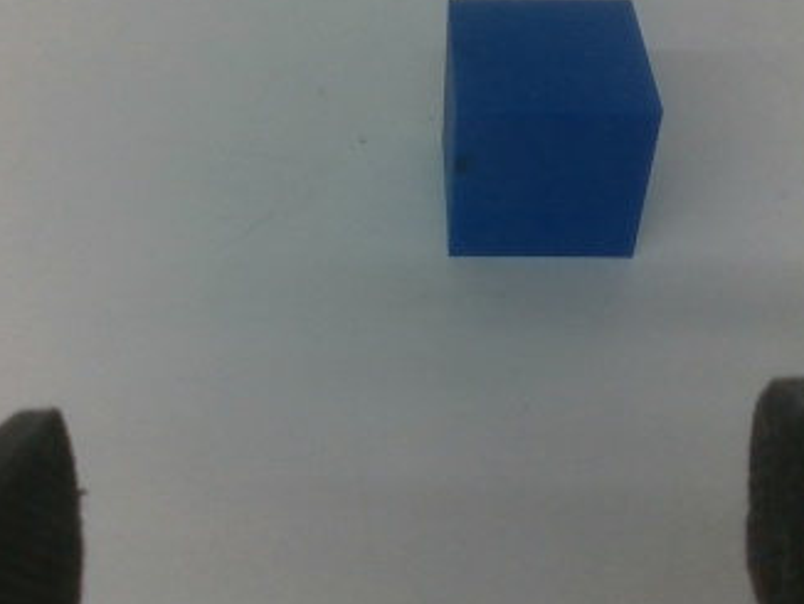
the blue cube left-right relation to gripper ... Right.
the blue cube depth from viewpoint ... 0.26 m.
